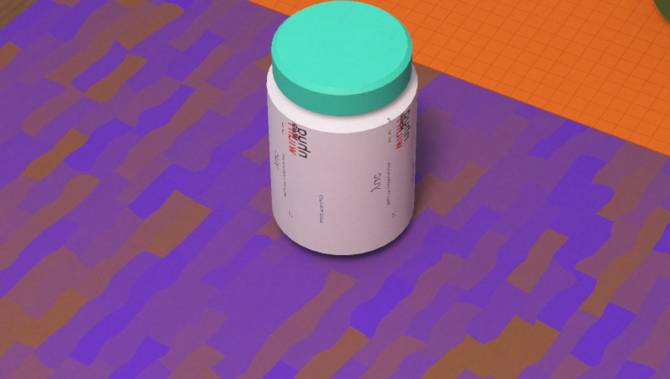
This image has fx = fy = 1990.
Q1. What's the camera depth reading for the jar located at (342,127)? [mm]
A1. 779 mm.

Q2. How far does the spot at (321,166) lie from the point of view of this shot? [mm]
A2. About 794 mm.

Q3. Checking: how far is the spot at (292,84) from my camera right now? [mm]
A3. Close to 775 mm.

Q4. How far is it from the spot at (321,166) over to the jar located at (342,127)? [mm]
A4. Somewhere around 22 mm.

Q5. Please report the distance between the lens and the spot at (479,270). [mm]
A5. That's 831 mm.

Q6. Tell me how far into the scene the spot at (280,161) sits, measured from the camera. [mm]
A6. Roughly 810 mm from the viewpoint.

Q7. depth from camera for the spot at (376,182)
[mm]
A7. The camera is 804 mm from the spot at (376,182).

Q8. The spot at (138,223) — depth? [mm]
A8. Its depth is about 852 mm.

